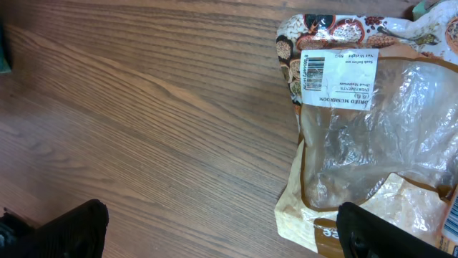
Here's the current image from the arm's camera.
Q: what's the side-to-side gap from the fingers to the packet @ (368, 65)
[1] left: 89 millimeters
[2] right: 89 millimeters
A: [2]
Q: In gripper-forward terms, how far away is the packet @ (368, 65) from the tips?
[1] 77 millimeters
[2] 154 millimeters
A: [1]
